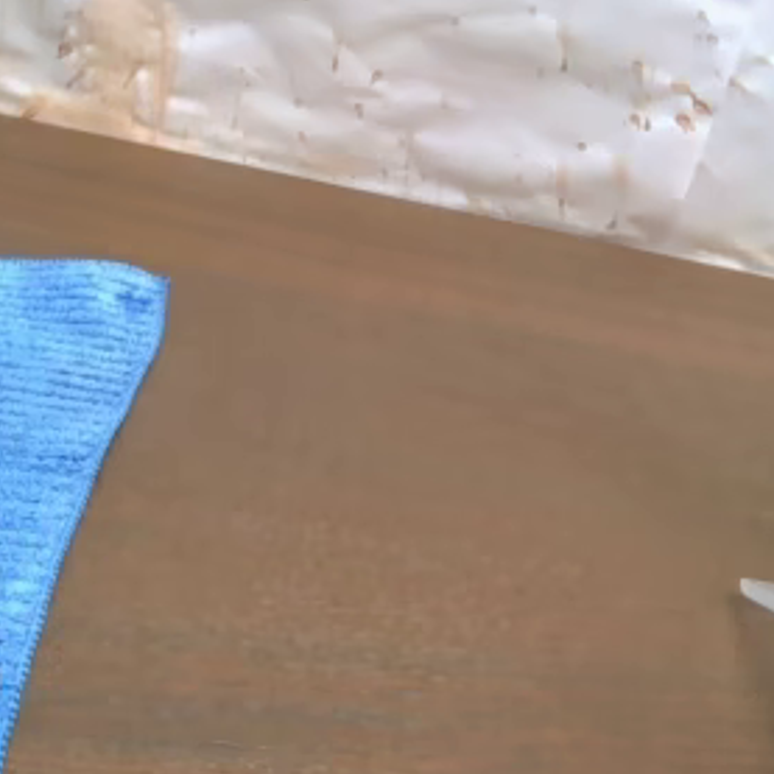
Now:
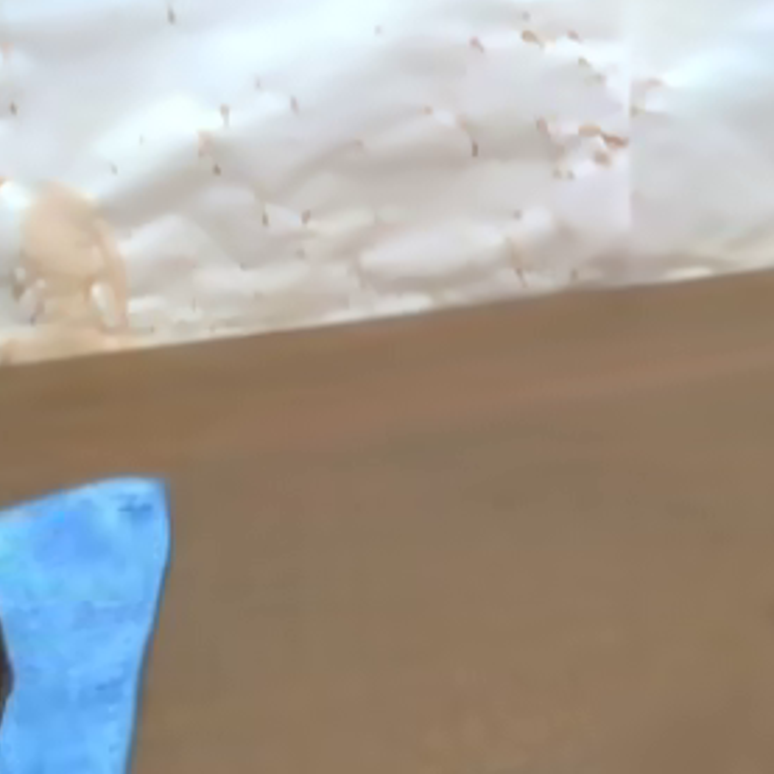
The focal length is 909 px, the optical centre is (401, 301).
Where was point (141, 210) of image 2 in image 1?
[214, 9]
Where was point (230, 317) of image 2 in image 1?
[266, 149]
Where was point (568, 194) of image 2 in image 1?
[637, 143]
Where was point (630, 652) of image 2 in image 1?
[583, 590]
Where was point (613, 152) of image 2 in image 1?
[696, 117]
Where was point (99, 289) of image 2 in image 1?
[145, 75]
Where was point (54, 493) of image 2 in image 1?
[52, 258]
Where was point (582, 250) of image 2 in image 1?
[630, 203]
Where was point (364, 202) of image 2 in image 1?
[438, 80]
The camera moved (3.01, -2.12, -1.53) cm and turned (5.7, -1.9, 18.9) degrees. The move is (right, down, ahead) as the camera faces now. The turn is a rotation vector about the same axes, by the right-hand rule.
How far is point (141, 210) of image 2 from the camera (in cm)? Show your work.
Same point in image 1: (214, 9)
Lens distortion: small
Without the rotation = (214, 9) rotated by (-5.7, 1.9, -18.9) degrees = (181, 175)
Disparity in x = 181 - 141 = 40 px
Pixels from centre = 181 - 401 = -220 px
Depth = (focal length * move right - pixels from centre * move ahead) / disparity = (909 * 3.01 - (-220) * (-1.53)) / 40 = (2736.09 - 336.6) / 40 = 2399.49 / 40 = 60.0 cm
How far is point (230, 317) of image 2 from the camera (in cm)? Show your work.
Same point in image 1: (266, 149)
Lens distortion: small
Without the rotation = (266, 149) rotated by (-5.7, 1.9, -18.9) degrees = (271, 286)
Disparity in x = 271 - 230 = 41 px
Pixels from centre = 271 - 401 = -130 px
Depth = (focal length * move right - pixels from centre * move ahead) / disparity = (909 * 3.01 - (-130) * (-1.53)) / 41 = (2736.09 - 198.9) / 41 = 2537.19 / 41 = 61.9 cm
